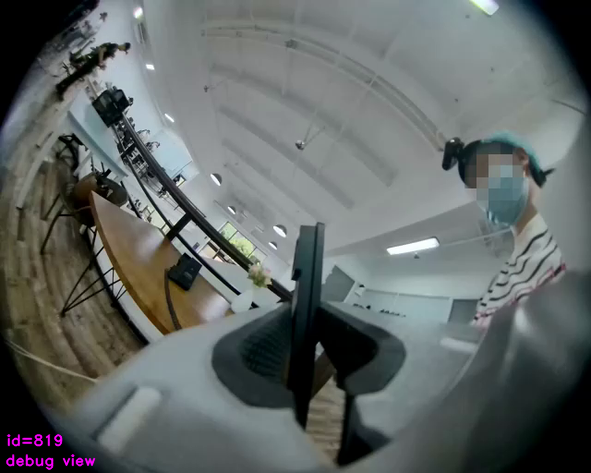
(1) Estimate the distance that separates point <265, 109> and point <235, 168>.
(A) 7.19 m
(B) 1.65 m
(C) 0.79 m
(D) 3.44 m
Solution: D
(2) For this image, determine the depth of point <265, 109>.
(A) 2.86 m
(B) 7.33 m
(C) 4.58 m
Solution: A
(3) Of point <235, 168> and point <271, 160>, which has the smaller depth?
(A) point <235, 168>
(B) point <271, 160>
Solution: B
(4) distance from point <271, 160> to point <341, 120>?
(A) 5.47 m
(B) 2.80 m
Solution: B
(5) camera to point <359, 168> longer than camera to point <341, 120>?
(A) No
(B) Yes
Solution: B
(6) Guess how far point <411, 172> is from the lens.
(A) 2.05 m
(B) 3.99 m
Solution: A
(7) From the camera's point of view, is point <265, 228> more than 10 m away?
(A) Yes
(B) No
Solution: B
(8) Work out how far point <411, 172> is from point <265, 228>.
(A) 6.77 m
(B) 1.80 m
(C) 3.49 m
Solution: A
